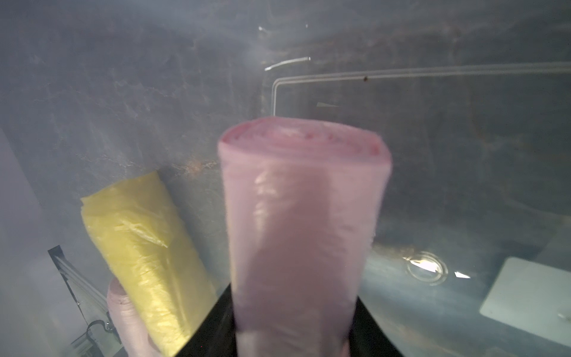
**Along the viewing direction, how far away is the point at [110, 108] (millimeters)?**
160 millimeters

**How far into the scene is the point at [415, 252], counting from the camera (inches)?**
3.7 inches

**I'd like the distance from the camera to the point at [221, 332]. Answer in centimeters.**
6.6 centimeters

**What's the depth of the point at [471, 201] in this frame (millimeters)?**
77 millimeters

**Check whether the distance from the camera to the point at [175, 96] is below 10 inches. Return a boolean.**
True

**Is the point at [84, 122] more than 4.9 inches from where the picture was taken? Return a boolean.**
True

